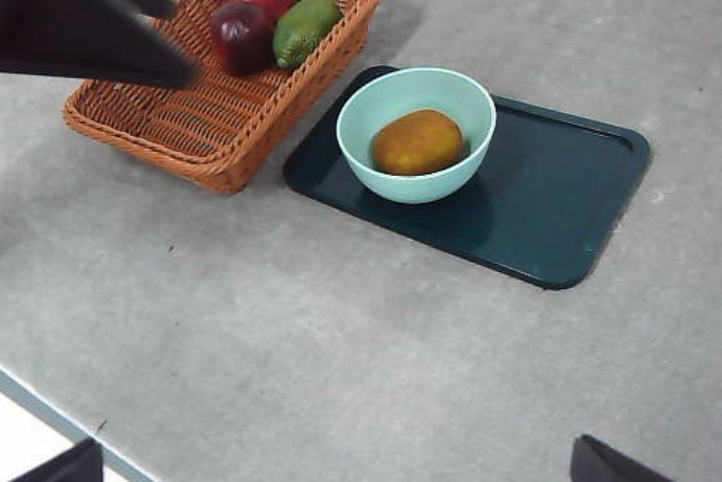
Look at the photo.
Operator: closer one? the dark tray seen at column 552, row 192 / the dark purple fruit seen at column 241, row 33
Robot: Should be the dark tray.
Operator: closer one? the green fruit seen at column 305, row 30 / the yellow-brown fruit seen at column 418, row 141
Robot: Should be the yellow-brown fruit.
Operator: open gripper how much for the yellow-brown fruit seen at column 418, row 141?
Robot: 6.9 cm, roughly.
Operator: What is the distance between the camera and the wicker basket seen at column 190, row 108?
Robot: 61.5 cm or so.
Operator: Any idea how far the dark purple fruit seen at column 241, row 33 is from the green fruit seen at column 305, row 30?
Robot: I'd say 5.9 cm.
